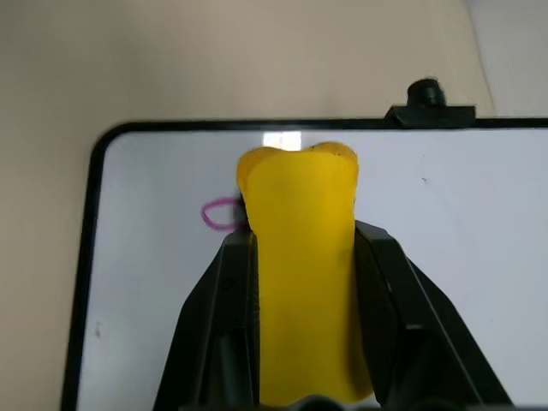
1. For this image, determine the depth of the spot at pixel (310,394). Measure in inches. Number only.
3.2
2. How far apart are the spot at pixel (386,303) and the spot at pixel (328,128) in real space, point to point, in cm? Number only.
7.2
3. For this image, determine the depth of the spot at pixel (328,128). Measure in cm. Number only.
12.2
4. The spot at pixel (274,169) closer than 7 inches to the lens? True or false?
true
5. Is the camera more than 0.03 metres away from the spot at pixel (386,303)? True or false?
true
